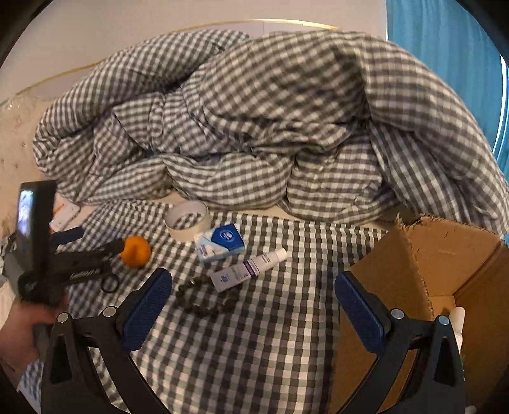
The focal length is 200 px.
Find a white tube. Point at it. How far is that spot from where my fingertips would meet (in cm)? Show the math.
Where the fingertips would meet: pixel (256, 268), depth ≈ 12.9 cm
White tube: pixel (230, 276), depth ≈ 26.4 cm
Ahead = object depth - fingertip depth = 26.4 - 12.9 = 13.5 cm
Right of the fingertips ≈ -3.4 cm
Down from the fingertips ≈ 5.1 cm
Total distance = √(ahead² + right² + down²) = √(13.5² + (-3.4)² + 5.1²) = 14.8 cm
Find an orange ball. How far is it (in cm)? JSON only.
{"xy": [136, 252], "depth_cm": 26.9}
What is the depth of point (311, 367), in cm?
16.9
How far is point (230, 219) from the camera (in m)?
0.357
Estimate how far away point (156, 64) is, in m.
0.269
